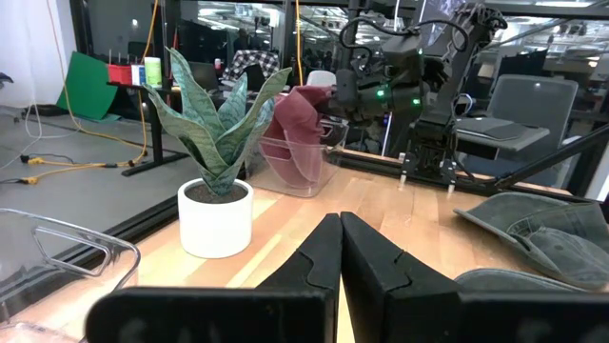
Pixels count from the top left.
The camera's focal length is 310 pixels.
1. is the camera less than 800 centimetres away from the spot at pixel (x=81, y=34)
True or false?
True.
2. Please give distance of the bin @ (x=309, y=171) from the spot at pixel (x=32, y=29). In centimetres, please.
476.3 centimetres.
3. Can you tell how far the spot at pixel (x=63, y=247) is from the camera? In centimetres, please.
34.6 centimetres.
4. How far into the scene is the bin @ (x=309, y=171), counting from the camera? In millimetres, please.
565 millimetres.
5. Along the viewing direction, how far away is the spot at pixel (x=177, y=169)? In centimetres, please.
293.3 centimetres.
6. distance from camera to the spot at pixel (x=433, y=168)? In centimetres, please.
70.1 centimetres.
